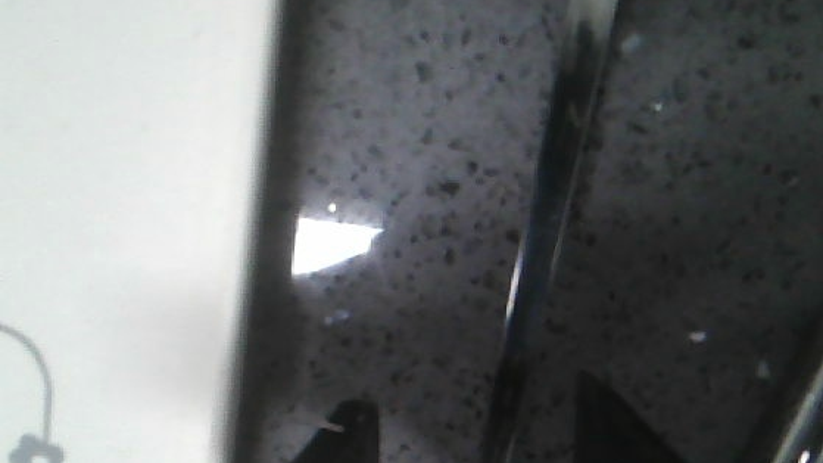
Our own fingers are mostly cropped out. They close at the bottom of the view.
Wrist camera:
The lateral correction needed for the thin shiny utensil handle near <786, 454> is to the right.
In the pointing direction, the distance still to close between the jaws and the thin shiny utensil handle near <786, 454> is 2.0 cm.
